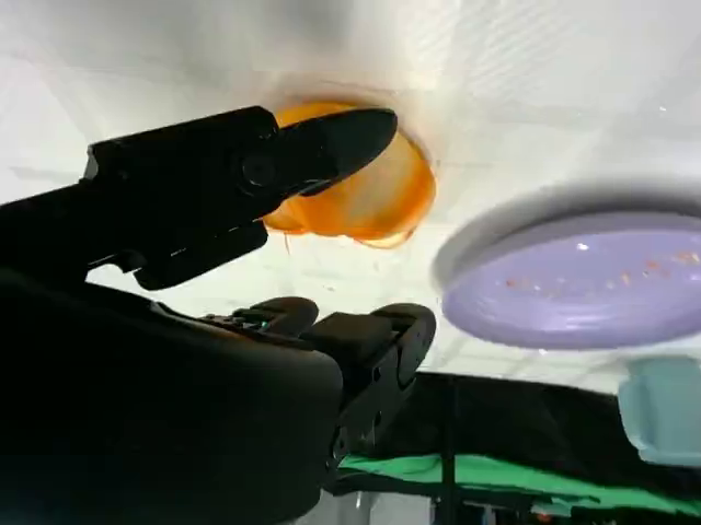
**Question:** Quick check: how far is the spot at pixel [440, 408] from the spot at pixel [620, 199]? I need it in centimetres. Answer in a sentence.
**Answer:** distance from the spot at pixel [440, 408] to the spot at pixel [620, 199] is roughly 76.8 centimetres

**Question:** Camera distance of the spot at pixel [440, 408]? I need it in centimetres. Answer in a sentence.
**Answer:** Along the camera's viewing axis, the spot at pixel [440, 408] is 91.6 centimetres out.

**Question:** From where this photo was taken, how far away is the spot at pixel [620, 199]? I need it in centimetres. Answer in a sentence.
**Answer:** From where the picture was taken, the spot at pixel [620, 199] is about 22.9 centimetres away.

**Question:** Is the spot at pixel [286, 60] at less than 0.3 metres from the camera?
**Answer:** yes

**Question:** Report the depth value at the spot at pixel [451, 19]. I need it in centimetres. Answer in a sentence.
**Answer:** Looking through the camera, the spot at pixel [451, 19] is about 15.2 centimetres away.

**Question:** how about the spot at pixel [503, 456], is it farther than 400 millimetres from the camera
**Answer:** yes

